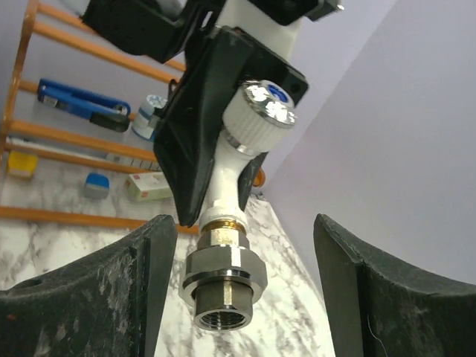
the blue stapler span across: 5 cm
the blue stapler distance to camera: 56 cm
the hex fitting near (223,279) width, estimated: 4 cm
